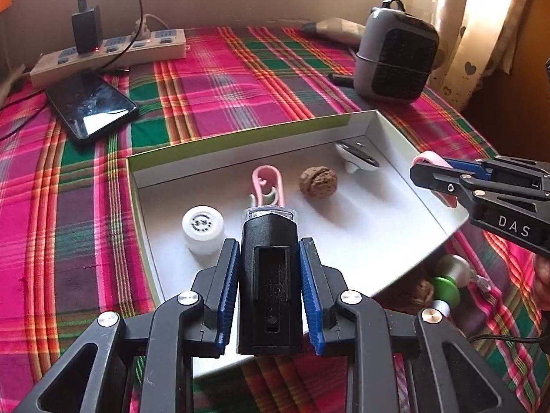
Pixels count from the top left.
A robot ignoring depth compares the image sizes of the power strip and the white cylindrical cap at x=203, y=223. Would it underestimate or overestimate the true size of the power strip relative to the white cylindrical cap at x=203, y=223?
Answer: Underestimate.
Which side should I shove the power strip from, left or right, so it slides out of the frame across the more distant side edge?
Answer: Left.
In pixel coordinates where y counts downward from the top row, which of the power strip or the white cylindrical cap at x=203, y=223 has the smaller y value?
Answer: The power strip.
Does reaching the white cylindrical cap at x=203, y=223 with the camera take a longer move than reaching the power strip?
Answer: No.
